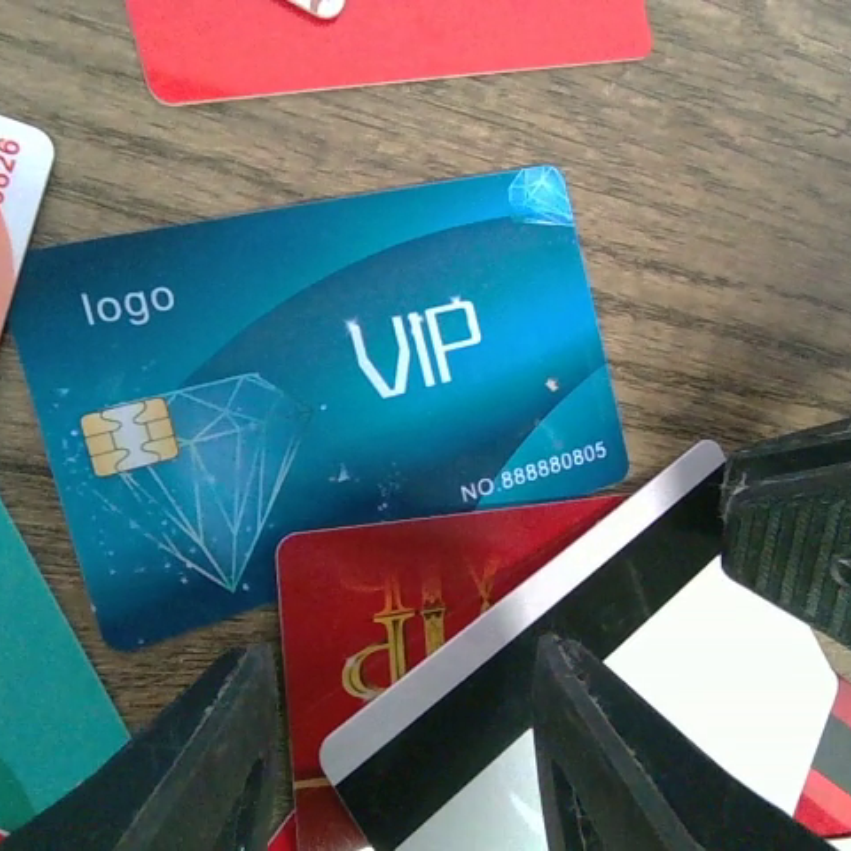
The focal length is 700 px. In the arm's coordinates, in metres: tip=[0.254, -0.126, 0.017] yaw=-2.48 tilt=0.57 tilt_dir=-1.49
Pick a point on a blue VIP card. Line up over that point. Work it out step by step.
Blue VIP card: pixel (250, 380)
Where the gripper would land: (397, 676)
Error right in the picture ~ -0.020 m
Error up in the picture ~ 0.042 m
Picture right, in the arm's axes = (cos(yaw), sin(yaw)) = (cos(-2.48), sin(-2.48)) = (-0.789, -0.614)
Picture up, in the arm's axes = (-sin(yaw), cos(yaw)) = (0.614, -0.789)
Move = error right * picture right + error up * picture up = -0.020 * (-0.789, -0.614) + 0.042 * (0.614, -0.789) = (0.042, -0.021) m
New position = tip + move = (0.254, -0.126) + (0.042, -0.021) = (0.296, -0.147) m
Length of the move = sqrt(0.042**2 + (-0.021)**2) = 0.047 m
Already lined up (within 0.02 m)? 0.047 >= 0.02, so no
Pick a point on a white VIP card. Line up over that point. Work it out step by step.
White VIP card: pixel (433, 770)
Where the gripper would land: (397, 676)
Error right in the picture ~ 0.005 m
Error up in the picture ~ -0.014 m
Picture right, in the arm's axes = (cos(yaw), sin(yaw)) = (cos(-2.48), sin(-2.48)) = (-0.789, -0.614)
Picture up, in the arm's axes = (-sin(yaw), cos(yaw)) = (0.614, -0.789)
Move = error right * picture right + error up * picture up = 0.005 * (-0.789, -0.614) + (-0.014) * (0.614, -0.789) = (-0.013, 0.008) m
New position = tip + move = (0.254, -0.126) + (-0.013, 0.008) = (0.241, -0.118) m
Length of the move = sqrt((-0.013)**2 + 0.008**2) = 0.015 m
Already lined up (within 0.02 m)? 0.015 < 0.02, so yes
